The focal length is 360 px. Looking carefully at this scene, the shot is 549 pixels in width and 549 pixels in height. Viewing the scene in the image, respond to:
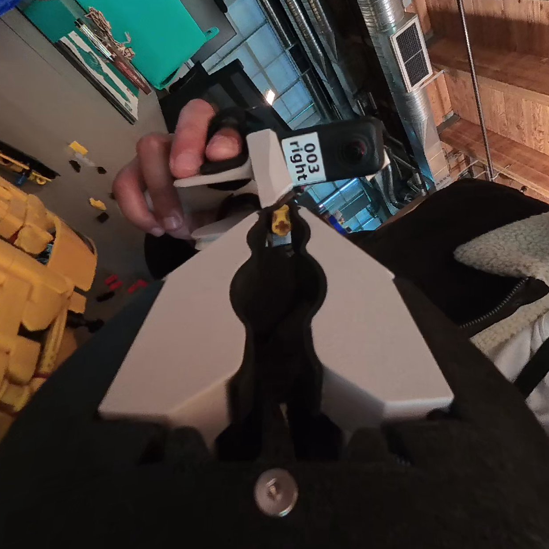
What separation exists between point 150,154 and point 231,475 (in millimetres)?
206

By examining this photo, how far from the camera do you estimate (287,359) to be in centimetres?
42.2

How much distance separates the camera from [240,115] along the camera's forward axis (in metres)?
0.204

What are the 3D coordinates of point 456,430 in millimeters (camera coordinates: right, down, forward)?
(31, 27, 63)

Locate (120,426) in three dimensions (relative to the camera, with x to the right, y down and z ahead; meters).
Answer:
(-0.026, 0.026, 0.065)

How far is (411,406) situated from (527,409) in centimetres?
2.1

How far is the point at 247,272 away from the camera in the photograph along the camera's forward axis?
10.1 cm

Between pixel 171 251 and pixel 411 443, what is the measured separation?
12.58 inches

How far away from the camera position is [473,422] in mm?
64

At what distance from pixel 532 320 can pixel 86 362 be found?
1.226 ft

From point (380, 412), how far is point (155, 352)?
0.151ft

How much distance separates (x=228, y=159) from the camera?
18.0 cm

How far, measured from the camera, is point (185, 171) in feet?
0.599

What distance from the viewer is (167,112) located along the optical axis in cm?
130.4

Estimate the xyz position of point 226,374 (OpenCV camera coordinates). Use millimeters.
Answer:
(-9, 19, 72)

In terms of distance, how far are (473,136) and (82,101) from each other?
524.2cm

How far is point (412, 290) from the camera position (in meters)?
0.092

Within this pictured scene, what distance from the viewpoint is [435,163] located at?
4.750 m
